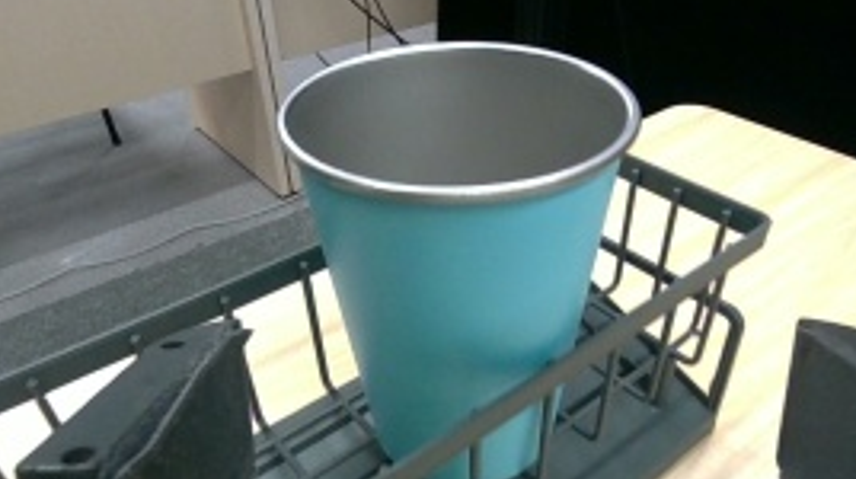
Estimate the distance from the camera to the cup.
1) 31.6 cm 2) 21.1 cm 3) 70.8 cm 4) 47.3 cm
2
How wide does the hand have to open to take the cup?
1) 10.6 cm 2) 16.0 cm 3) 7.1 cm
3
